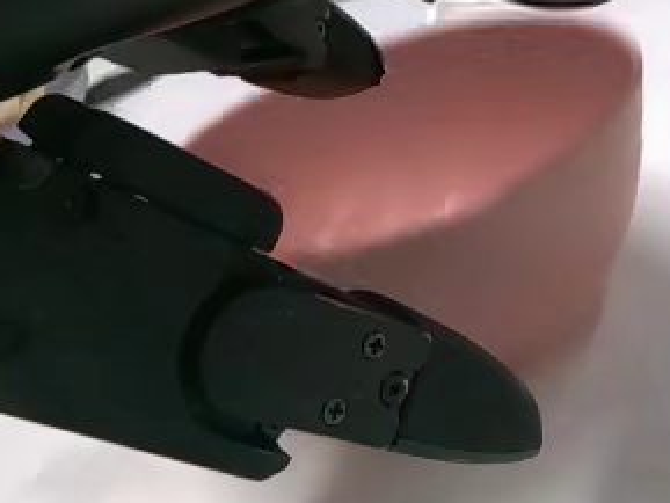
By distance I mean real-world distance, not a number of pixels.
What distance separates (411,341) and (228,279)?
23 mm

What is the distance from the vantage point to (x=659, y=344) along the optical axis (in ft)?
0.666

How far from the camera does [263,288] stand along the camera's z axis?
100 mm

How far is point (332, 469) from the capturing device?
207 millimetres

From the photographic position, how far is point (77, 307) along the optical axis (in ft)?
0.298

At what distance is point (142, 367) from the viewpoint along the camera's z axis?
94mm

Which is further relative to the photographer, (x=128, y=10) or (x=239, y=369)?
(x=239, y=369)

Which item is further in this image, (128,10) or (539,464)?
(539,464)

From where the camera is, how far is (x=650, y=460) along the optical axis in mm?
176

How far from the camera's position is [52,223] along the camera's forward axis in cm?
9.0

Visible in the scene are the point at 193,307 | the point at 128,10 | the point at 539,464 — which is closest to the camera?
the point at 128,10

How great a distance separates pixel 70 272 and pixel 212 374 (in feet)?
0.058

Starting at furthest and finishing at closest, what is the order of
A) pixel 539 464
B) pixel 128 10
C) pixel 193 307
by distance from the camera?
pixel 539 464
pixel 193 307
pixel 128 10

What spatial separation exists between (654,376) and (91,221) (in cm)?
14.2

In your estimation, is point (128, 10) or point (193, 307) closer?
point (128, 10)

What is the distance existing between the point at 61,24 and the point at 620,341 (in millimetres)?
168

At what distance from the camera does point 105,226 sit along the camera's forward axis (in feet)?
0.301

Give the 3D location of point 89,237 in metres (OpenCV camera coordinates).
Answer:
(-0.023, -0.001, 0.091)

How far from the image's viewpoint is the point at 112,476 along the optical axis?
0.233 meters

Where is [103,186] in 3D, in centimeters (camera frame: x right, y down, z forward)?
(-2.2, -0.6, 9.3)

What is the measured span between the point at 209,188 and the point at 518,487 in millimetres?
108

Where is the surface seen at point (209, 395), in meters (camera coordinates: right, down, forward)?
(-0.012, 0.015, 0.098)
